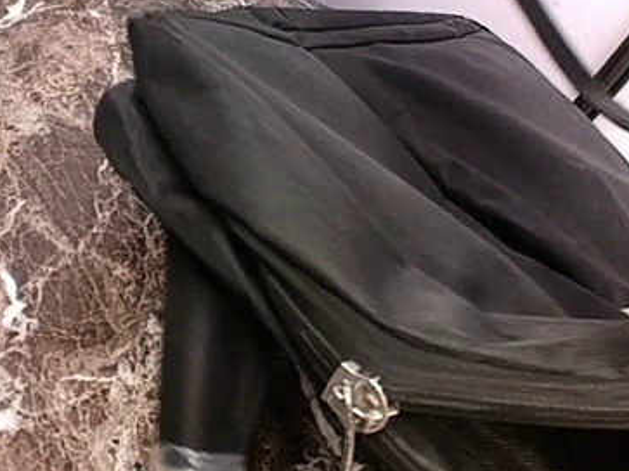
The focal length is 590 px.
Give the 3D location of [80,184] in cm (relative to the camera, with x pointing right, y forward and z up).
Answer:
(-10.2, 24.5, 2.1)

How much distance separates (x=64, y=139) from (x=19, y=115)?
26 millimetres

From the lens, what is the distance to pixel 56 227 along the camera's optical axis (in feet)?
0.74

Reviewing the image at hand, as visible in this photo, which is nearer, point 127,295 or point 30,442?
point 30,442

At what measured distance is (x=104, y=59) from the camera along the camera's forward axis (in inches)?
12.25

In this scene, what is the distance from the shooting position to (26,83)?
0.873ft

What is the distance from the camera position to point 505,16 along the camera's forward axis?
0.64 m

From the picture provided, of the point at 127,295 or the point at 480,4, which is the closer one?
the point at 127,295

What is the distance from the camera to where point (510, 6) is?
632 millimetres

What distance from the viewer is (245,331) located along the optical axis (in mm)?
192

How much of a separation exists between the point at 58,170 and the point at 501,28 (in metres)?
0.58

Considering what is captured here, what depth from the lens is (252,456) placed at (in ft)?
0.64

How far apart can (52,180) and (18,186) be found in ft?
0.05

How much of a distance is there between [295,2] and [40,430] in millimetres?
440

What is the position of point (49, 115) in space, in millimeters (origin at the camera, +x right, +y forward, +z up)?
(-127, 261, 56)

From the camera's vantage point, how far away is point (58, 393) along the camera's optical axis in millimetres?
181

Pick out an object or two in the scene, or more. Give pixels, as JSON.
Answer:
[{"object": "student bag", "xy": [446, 168]}]

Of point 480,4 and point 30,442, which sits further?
point 480,4
